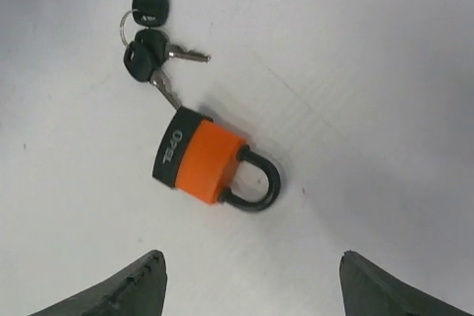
width of the orange padlock at pixel (200, 157)	4.0 centimetres.
the orange padlock at pixel (200, 157) length	7.2 centimetres.
